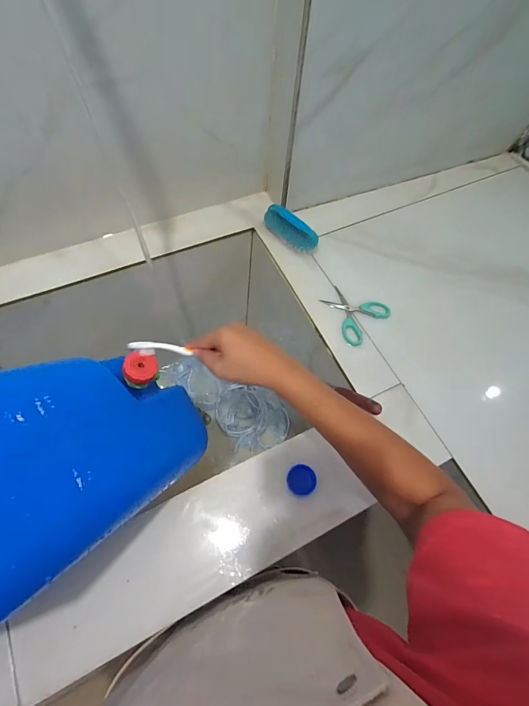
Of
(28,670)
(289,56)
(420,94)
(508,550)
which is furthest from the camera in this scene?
(420,94)

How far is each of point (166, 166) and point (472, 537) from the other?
26.02 inches

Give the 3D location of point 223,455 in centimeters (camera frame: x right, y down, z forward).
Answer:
(-10.5, 26.3, 85.1)

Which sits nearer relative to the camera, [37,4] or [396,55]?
[37,4]

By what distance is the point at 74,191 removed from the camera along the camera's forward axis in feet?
1.775

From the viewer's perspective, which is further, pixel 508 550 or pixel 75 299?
pixel 75 299

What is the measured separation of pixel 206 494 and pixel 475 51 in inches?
32.11

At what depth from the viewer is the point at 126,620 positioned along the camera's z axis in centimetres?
39.4

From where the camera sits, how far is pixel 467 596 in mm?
199

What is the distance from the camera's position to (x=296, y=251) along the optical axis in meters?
0.641

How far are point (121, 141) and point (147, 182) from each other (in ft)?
0.255

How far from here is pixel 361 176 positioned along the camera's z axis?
68.7 centimetres

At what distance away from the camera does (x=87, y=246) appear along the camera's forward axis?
620 millimetres

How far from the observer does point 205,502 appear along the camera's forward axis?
1.491 feet

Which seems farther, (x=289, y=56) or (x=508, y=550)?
(x=289, y=56)

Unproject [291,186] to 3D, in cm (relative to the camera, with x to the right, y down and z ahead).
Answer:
(5.1, -31.6, 63.2)

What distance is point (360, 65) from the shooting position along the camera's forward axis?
1.611 feet

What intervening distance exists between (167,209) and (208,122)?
6.60 inches

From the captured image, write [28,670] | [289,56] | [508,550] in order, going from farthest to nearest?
[289,56], [28,670], [508,550]

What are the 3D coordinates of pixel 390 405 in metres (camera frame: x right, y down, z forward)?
(0.195, 0.081, 0.514)

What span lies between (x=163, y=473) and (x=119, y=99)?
1.692 ft

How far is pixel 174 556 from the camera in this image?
0.429 metres

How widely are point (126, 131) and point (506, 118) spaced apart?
77.0 centimetres
